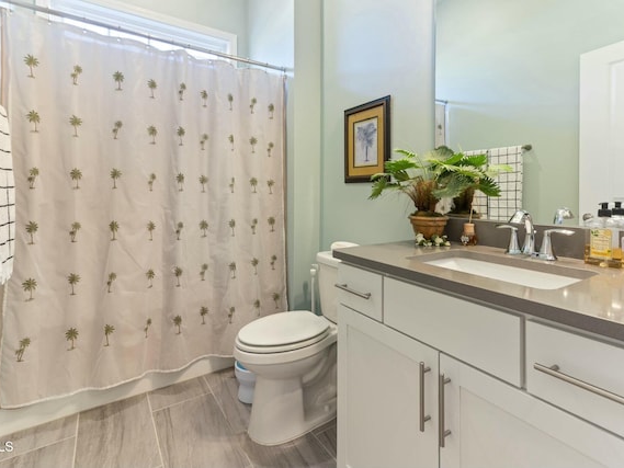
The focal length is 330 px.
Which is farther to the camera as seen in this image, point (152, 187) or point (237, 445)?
point (152, 187)

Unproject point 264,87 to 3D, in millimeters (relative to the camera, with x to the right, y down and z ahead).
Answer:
(-295, -932, 2104)

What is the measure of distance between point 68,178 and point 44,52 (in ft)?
1.90

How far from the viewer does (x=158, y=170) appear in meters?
1.87

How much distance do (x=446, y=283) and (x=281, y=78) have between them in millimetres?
1851

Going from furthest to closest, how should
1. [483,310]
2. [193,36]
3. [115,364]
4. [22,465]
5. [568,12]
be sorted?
1. [193,36]
2. [115,364]
3. [22,465]
4. [568,12]
5. [483,310]

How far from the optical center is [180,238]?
193cm

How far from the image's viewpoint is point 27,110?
1.57m

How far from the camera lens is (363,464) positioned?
42.7 inches

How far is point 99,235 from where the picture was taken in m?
1.75

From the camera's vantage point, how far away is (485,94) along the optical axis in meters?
1.26

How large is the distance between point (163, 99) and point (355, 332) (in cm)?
164

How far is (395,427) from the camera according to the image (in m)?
0.95

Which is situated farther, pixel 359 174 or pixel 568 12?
pixel 359 174

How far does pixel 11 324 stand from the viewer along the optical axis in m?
1.58

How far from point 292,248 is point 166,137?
3.21 feet

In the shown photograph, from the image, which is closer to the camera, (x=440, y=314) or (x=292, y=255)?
(x=440, y=314)

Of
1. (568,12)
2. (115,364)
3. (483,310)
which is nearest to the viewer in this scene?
(483,310)

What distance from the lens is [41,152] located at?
161 cm

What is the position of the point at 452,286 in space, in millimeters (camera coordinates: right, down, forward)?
(329, 123, 753)

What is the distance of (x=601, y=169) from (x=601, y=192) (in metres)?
0.07

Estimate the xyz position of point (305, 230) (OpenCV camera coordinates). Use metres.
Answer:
(-0.04, -0.02, 2.18)

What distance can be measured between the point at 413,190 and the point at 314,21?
145cm
